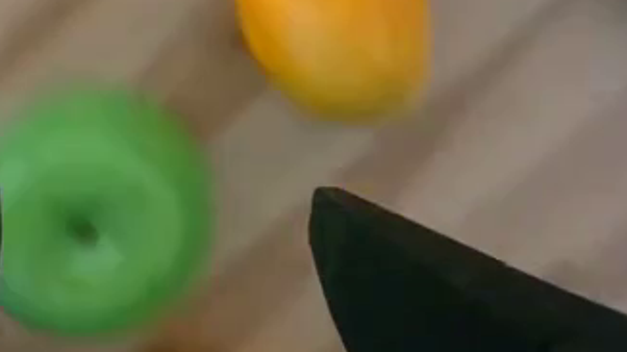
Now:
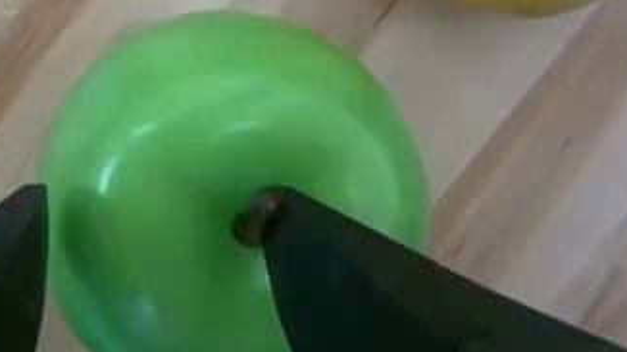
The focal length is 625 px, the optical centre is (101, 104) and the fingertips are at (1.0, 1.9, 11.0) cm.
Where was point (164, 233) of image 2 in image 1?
[37, 233]
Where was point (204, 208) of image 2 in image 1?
[68, 219]
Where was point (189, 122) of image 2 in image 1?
[53, 168]
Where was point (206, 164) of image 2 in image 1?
[68, 193]
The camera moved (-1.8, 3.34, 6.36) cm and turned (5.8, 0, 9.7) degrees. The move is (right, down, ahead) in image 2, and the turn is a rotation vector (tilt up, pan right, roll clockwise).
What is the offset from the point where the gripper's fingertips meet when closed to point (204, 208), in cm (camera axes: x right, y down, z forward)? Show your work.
In image 1: (68, 219)
Lens distortion: small
Corrected for the turn = (68, 219) rotated by (-5.8, 0, -9.7) degrees = (93, 290)
Parallax in x = 93 - 204 = -111 px
Pixels from centre = 93 - 101 = -8 px
Depth = (focal length * move right - pixels from centre * move ahead) / parallax = (625 * (-1.8) - (-8) * 6.36) / (-111) = (-1125 - (-50.88)) / (-111) = -1074.12 / (-111) = 9.7 cm
Right of the camera = (x - centre x) * depth / focal length = (204 - 101) * 9.7 / 625 = 1.6 cm
Down from the camera = (y - centre y) * depth / focal length = (208 - 104) * 9.7 / 625 = 1.6 cm
Offset = (right, down, depth) - fingertips = (1.6, 1.6, 9.7) - (1.0, 1.9, 11.0) = (0.6, -0.3, -1.3) cm
Between the fingers? yes
